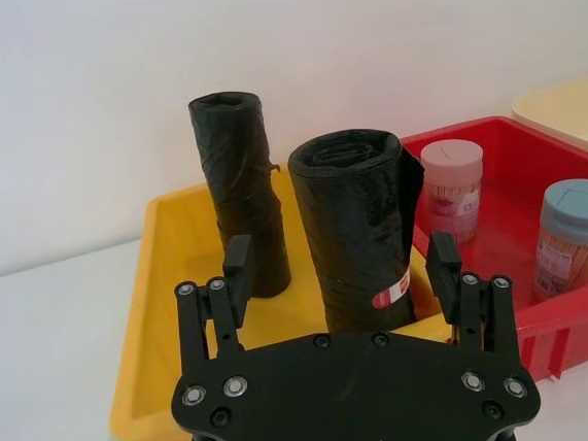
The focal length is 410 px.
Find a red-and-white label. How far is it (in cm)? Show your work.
Pixel: (383, 299)
Edges: (374, 307), (409, 278)
Size in pixels = sqrt((409 - 374)**2 + (307 - 278)**2) = 45 px
True size ~ 2.3 cm
Depth = focal length * true size / size in pixels = 410 * 2.3 / 45 = 21.0 cm
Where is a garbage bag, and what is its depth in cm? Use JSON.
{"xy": [228, 119], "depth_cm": 25.8}
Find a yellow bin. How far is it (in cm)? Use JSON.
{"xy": [181, 247], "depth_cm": 37.2}
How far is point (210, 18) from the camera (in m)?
0.365
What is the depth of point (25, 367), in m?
0.301
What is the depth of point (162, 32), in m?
0.356
